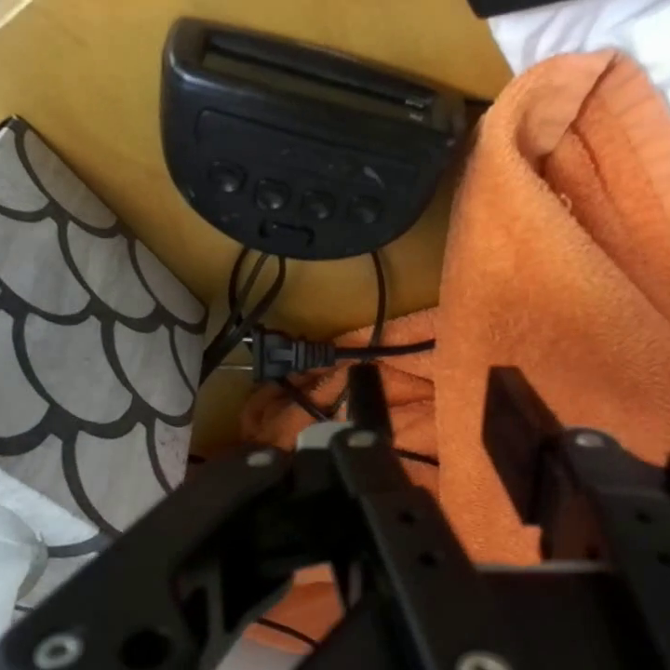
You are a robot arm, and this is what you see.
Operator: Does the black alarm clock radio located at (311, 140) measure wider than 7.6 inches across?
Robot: No.
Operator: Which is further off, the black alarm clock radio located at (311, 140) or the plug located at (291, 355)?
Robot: The plug.
